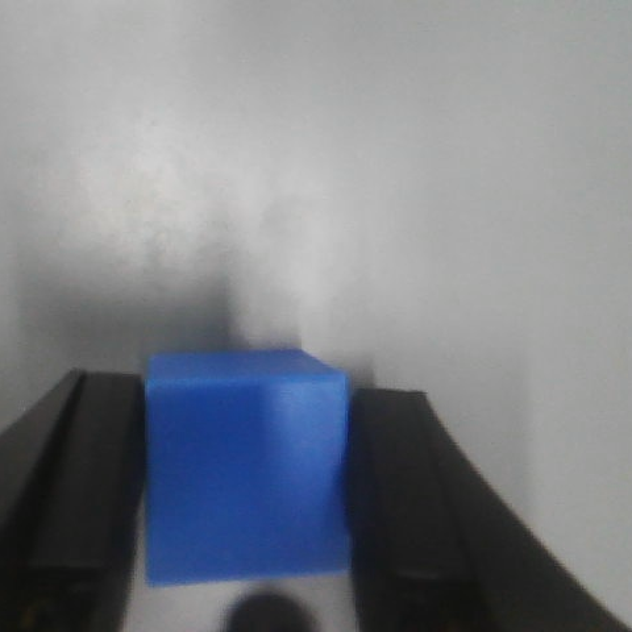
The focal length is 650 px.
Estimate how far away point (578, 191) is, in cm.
15.3
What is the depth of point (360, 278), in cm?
14.6
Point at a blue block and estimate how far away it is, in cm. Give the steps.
Position in the image: (246, 427)
Edges: (147, 468), (342, 465)
Span in the image = √((342 - 147)² + (468 - 465)²) = 195 px
Actual span ≈ 3.2 cm
Distance = focal length × actual span / span in the image = 650 × 3.2 / 195 = 10.7 cm
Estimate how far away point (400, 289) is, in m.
0.147
